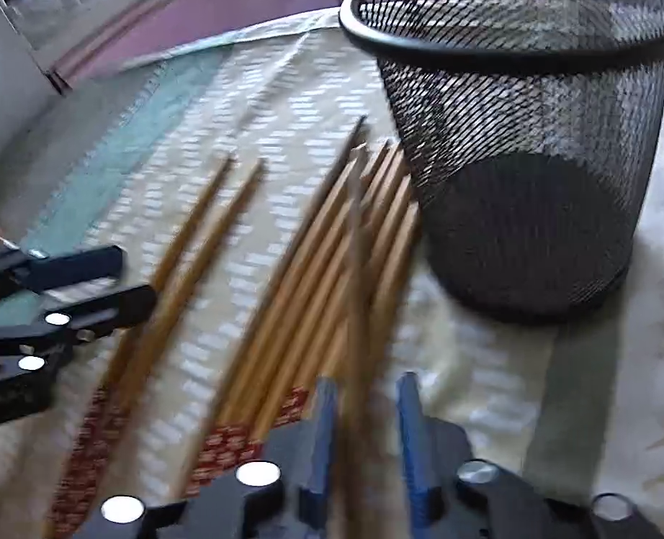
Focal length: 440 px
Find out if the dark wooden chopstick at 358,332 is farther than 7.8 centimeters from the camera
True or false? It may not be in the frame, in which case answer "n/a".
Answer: true
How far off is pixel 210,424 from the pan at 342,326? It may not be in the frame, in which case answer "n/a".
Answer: n/a
